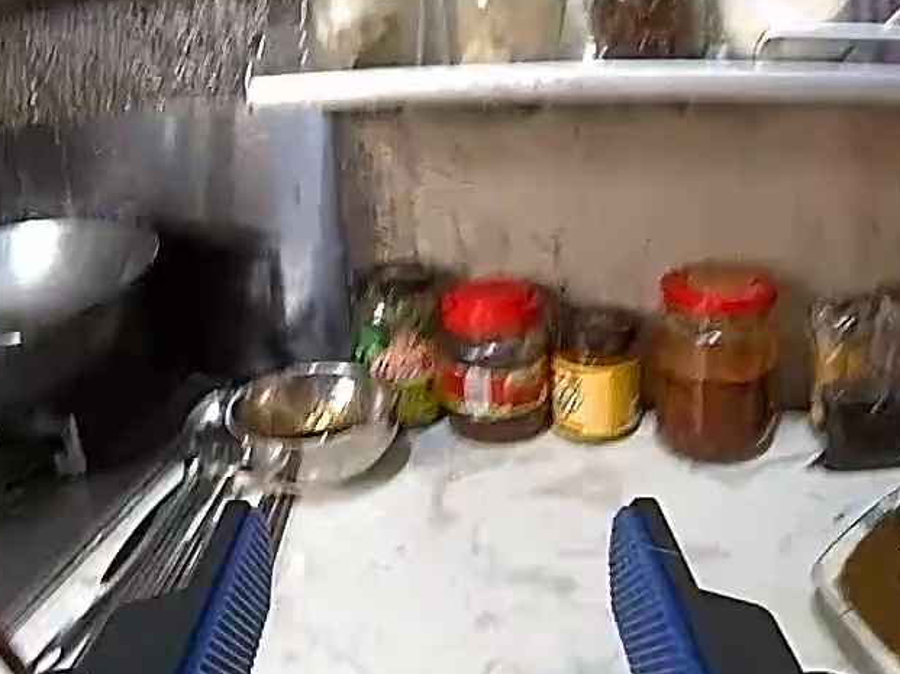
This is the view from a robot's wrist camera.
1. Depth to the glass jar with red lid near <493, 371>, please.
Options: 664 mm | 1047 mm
664 mm
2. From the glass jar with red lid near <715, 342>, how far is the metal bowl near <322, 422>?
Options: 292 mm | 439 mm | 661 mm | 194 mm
292 mm
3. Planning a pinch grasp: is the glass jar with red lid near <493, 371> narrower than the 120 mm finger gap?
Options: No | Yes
Yes
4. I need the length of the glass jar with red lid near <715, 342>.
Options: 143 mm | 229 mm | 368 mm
143 mm
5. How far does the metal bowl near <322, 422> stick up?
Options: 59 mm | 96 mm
59 mm
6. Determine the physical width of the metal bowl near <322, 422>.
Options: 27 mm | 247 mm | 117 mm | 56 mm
117 mm
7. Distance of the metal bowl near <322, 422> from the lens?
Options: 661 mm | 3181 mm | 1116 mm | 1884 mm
661 mm
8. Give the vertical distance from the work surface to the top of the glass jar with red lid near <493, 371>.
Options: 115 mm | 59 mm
115 mm
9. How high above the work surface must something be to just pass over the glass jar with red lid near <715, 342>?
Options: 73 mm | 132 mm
132 mm
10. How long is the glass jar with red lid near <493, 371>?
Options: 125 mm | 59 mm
125 mm
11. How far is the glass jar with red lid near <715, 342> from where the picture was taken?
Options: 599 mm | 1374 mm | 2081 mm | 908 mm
599 mm
